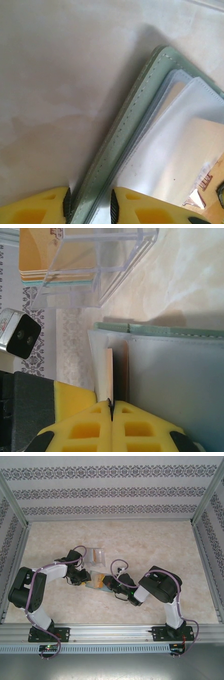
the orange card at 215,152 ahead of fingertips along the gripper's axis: 2.2 cm.
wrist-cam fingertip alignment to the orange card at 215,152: 6.8 cm right; 1.0 cm up.
